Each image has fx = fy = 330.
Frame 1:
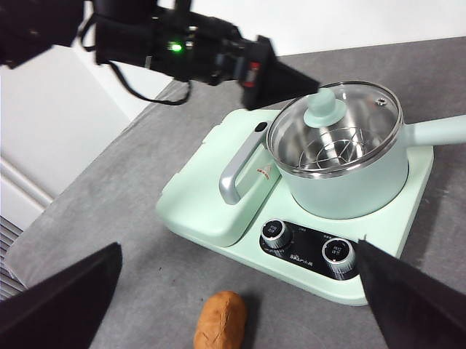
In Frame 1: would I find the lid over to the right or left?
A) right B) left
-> A
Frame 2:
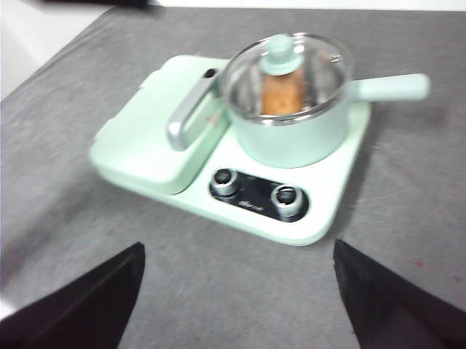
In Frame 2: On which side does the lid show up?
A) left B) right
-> B
